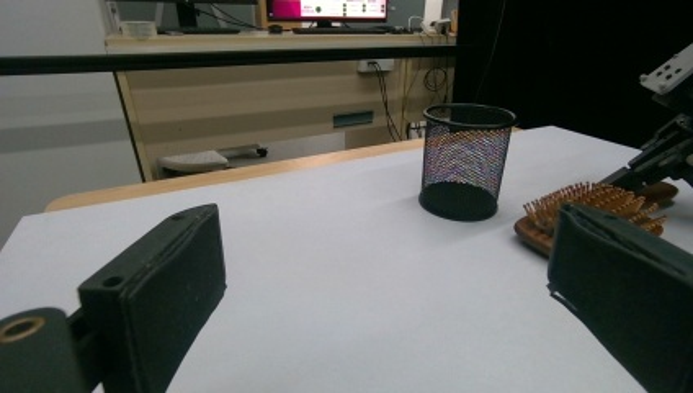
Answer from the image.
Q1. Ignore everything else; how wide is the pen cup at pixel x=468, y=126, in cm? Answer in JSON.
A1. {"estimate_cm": 7.5}

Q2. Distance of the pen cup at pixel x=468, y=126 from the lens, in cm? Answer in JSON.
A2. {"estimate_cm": 30.9}

